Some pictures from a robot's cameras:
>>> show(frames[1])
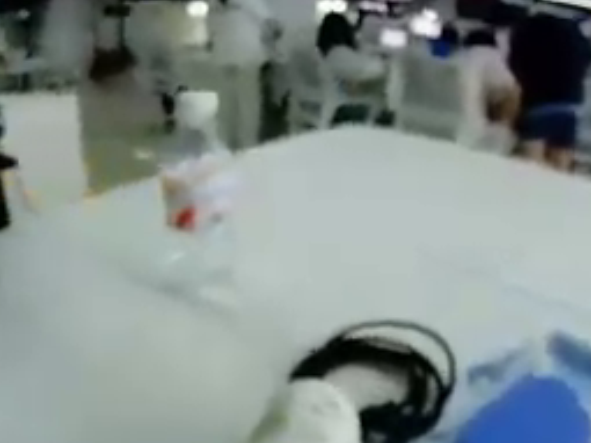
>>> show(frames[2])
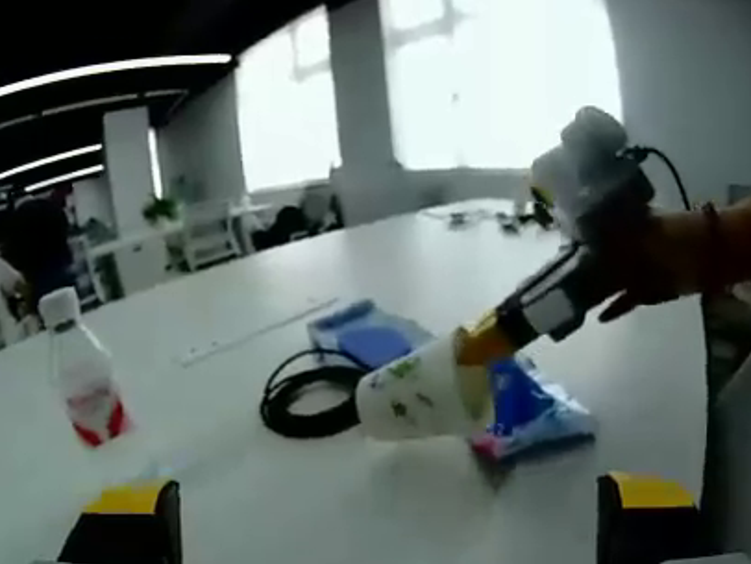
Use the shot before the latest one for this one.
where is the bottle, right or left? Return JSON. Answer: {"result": "left"}
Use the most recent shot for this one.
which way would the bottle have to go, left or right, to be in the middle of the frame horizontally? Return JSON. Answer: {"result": "right"}
